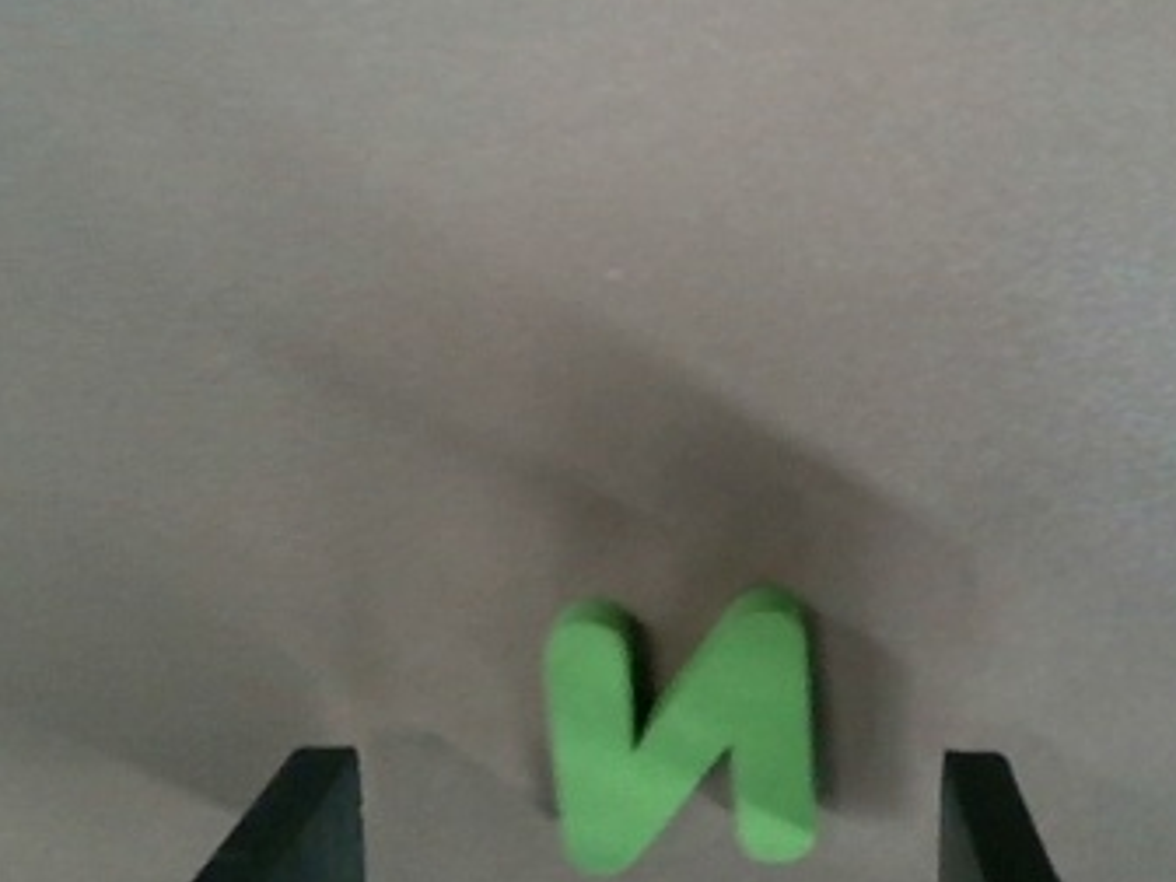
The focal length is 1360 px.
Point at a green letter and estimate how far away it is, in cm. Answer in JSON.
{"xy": [740, 705], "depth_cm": 15.5}
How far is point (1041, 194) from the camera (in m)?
0.152
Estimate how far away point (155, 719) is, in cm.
16.1
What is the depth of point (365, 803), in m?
0.165
